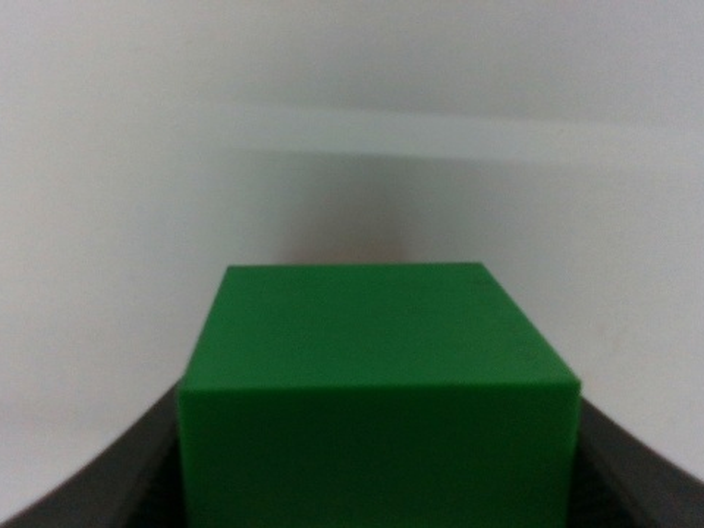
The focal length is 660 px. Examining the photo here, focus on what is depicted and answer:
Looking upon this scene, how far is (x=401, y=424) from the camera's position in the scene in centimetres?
9.3

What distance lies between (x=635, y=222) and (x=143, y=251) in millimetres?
166

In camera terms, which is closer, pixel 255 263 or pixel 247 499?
pixel 247 499

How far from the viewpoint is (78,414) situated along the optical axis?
226 mm

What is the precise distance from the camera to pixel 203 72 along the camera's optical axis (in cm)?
21.5

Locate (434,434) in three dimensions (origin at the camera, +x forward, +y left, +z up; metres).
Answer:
(0.094, -0.012, -0.024)

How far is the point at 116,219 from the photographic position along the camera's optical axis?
0.711ft

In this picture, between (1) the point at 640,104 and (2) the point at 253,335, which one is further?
(1) the point at 640,104

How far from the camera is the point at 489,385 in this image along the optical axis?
0.09 m

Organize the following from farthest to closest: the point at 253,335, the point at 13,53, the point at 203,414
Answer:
the point at 13,53 → the point at 253,335 → the point at 203,414

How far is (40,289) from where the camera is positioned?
22.0cm

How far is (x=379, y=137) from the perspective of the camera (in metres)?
0.22

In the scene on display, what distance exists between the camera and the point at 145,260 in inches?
8.59

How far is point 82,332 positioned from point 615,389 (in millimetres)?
185

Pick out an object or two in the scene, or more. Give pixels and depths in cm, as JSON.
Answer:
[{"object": "cube", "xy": [380, 389], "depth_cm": 9.2}]

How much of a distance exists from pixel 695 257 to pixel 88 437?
21.8 cm

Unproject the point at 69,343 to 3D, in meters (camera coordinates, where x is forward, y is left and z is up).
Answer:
(0.222, 0.096, -0.027)
